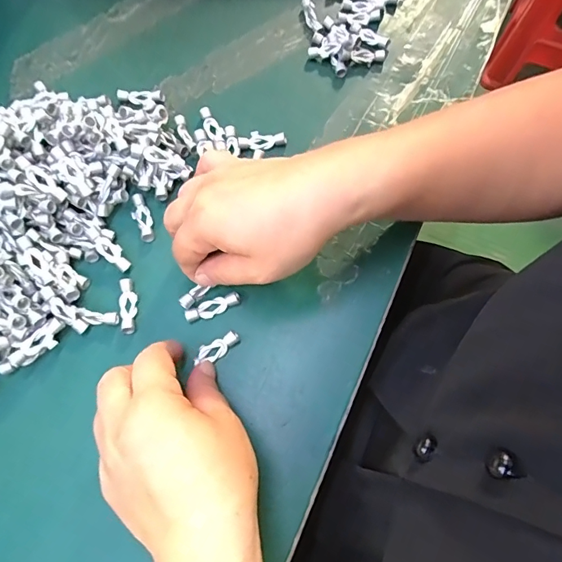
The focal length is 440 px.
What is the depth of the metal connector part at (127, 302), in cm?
29.7
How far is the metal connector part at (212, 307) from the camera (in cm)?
29.5
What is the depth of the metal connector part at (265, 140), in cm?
33.8
